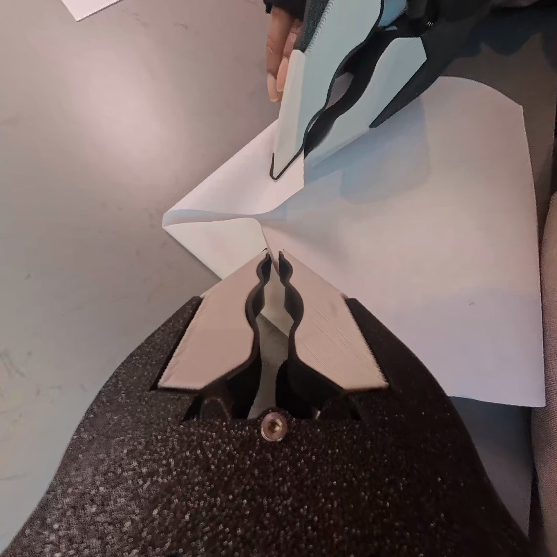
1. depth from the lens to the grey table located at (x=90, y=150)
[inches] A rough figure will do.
7 inches.
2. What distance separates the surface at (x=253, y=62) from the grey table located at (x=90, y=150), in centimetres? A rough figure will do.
14 centimetres.
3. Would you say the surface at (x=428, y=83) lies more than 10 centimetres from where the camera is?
Yes.
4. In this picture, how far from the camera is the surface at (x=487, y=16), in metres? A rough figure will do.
0.21 metres.
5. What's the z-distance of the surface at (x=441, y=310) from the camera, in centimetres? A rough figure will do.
16 centimetres.
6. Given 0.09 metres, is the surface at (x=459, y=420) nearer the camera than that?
Yes.
